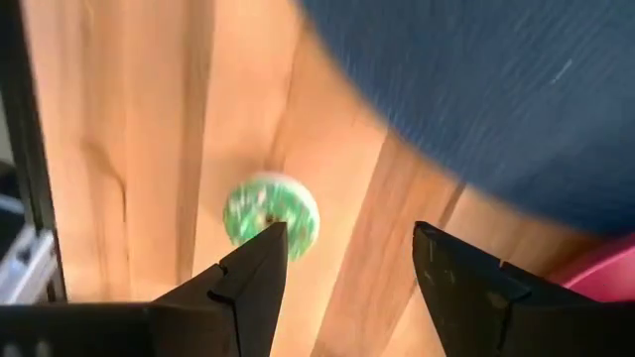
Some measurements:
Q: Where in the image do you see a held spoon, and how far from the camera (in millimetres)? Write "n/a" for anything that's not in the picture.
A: n/a
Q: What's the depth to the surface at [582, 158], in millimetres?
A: about 135 millimetres
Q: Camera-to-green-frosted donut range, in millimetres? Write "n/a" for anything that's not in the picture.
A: about 141 millimetres
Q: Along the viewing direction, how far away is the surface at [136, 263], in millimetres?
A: about 192 millimetres
